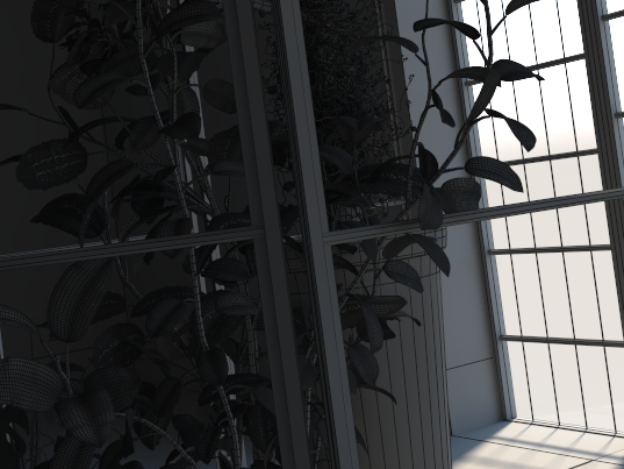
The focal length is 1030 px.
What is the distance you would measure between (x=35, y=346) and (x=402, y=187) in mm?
5576

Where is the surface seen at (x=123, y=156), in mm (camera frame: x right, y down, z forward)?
(-508, -210, 2751)

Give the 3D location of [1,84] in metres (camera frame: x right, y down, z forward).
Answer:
(-2.27, -1.09, 7.38)

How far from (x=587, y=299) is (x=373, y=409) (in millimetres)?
2222

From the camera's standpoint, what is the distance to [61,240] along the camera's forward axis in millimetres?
7598

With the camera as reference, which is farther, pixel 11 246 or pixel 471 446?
pixel 11 246

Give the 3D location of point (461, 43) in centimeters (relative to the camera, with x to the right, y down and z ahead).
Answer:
(75, -95, 514)

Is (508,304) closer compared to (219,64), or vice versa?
(508,304)

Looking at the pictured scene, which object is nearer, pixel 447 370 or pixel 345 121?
pixel 345 121

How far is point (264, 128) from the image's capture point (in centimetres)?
172

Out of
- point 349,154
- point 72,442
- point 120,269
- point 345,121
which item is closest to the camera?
point 72,442

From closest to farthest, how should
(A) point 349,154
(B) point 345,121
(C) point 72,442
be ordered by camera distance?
(C) point 72,442 → (B) point 345,121 → (A) point 349,154

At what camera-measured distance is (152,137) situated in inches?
82.5

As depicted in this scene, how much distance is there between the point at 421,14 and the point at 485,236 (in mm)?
1141

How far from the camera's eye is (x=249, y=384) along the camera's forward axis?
2456 millimetres

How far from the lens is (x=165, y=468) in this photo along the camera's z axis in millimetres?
2245

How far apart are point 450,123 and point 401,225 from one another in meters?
0.20

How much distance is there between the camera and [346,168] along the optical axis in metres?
2.47

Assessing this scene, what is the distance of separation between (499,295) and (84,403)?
3648mm

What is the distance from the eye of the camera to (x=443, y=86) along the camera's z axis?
5.11 meters

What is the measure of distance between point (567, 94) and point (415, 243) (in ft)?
7.12

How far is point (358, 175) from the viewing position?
2.54 m

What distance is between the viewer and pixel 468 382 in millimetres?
5106
